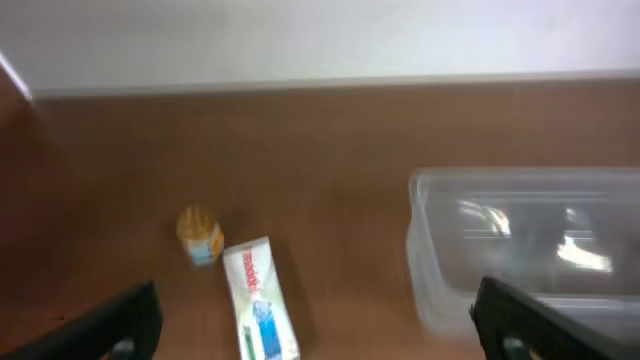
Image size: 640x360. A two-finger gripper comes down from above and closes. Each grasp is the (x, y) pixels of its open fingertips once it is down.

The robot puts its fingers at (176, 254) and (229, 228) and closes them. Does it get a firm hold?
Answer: Yes

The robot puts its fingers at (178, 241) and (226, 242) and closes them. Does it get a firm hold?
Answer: Yes

